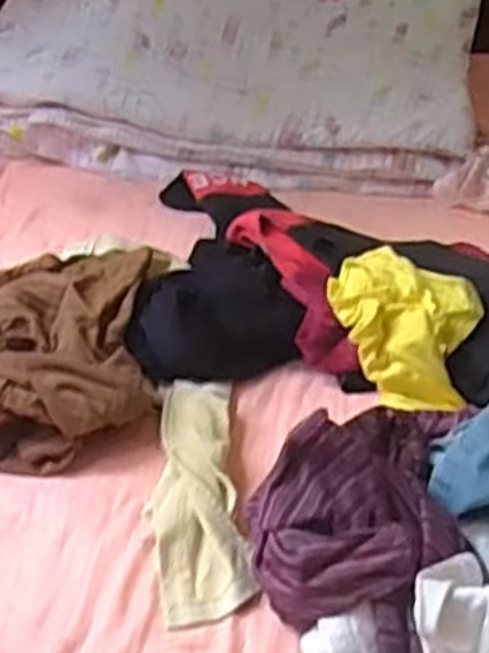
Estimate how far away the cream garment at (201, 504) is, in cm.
80.4
